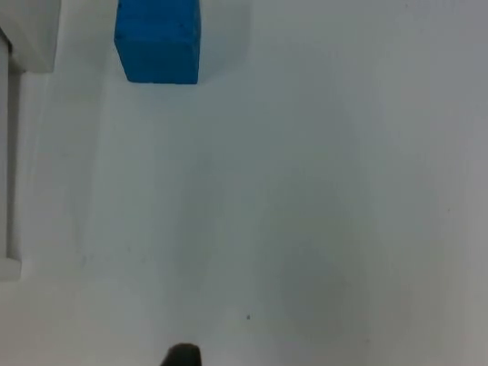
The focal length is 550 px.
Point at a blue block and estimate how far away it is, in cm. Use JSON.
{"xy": [158, 32], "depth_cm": 35.3}
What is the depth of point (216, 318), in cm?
35.2
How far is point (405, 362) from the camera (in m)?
0.341
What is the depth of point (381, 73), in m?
0.400
